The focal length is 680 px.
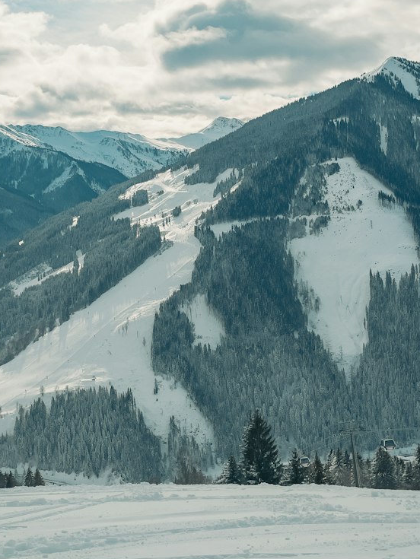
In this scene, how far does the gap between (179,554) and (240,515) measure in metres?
3.77

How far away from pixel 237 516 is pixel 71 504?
16.0 ft

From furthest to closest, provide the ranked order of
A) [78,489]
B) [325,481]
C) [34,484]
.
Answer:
1. [34,484]
2. [325,481]
3. [78,489]

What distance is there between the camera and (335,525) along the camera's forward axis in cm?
1725

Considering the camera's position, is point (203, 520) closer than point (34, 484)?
Yes

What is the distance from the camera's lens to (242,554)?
48.3 feet

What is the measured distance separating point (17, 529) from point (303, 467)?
47347mm

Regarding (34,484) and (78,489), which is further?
(34,484)

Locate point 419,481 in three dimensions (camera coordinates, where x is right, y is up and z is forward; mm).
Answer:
(20735, -19855, 71048)

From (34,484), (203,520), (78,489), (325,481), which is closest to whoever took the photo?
(203,520)

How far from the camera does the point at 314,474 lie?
2282 inches

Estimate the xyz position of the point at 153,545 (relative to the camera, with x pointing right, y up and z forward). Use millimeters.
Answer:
(-1246, -5720, 15316)

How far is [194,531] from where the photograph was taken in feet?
54.6

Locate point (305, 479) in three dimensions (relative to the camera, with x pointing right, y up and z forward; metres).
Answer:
(8.01, -16.82, 60.14)

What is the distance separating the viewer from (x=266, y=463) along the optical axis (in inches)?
2167

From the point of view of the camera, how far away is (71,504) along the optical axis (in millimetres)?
19658

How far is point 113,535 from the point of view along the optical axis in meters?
15.9

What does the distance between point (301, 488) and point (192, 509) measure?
17.2 feet

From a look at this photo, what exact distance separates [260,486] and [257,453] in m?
32.3

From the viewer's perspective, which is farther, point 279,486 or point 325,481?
point 325,481

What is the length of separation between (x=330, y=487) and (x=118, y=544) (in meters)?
9.36

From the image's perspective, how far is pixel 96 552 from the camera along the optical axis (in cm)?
1472

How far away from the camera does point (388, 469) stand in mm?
78811
